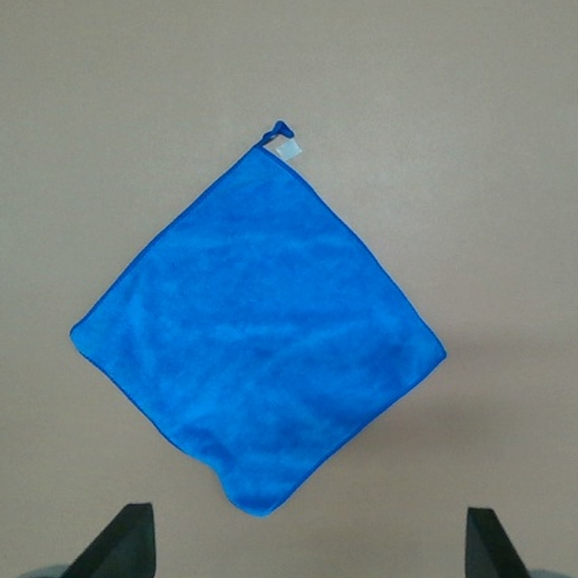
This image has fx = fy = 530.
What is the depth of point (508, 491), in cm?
57.6
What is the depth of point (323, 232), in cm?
54.0
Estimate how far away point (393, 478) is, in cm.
57.5
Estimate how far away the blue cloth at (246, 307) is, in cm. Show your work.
Real size: about 28.8 cm
Edge pixels: (170, 225), (359, 429)
Size in pixels = sqrt((359 - 170)^2 + (429 - 225)^2) = 278 px
Depth = focal length * real size / size in pixels = 530 * 28.8 / 278 = 54.9 cm
